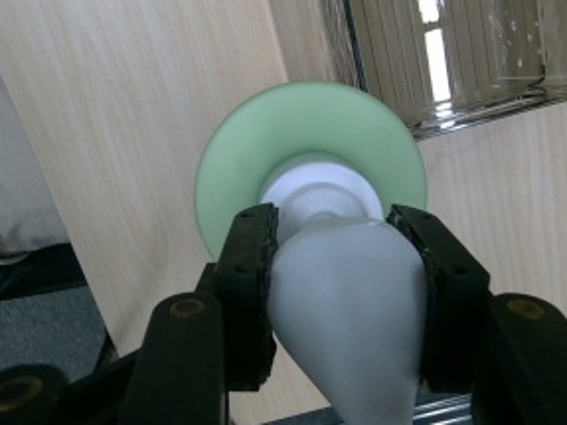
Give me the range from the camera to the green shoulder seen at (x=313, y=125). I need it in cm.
17 cm
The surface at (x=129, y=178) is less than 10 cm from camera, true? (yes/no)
No
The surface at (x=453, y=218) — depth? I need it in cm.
34 cm
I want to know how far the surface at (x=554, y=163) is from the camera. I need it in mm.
327 mm
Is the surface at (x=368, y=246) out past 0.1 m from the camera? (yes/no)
No
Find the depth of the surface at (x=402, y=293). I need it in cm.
8 cm
